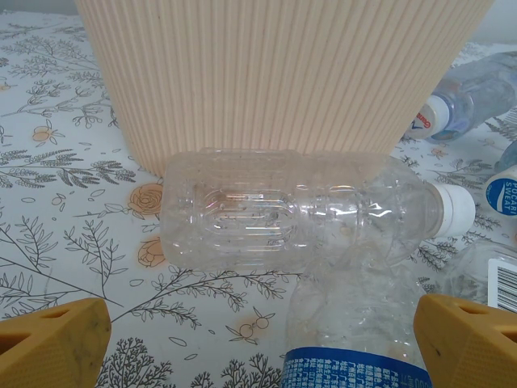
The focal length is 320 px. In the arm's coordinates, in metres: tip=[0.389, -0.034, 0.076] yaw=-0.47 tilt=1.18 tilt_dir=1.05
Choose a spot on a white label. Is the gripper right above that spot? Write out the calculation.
White label: pixel (502, 272)
Where the gripper would land: (243, 371)
Gap right in the picture ≈ 0.117 m
Gap up in the picture ≈ 0.035 m
Picture right, in the arm's axes = (cos(yaw), sin(yaw)) = (cos(-0.47), sin(-0.47)) = (0.892, -0.453)
Picture up, in the arm's axes = (-sin(yaw), cos(yaw)) = (0.453, 0.892)
Move = gap right * picture right + gap up * picture up = 0.117 * (0.892, -0.453) + 0.035 * (0.453, 0.892) = (0.120, -0.022) m
New position = tip + move = (0.389, -0.034) + (0.120, -0.022) = (0.509, -0.056) m
Distance to move = sqrt(0.120^2 + (-0.022)^2) = 0.122 m
Lined up (within 0.02 m)? 0.122 >= 0.02, so no
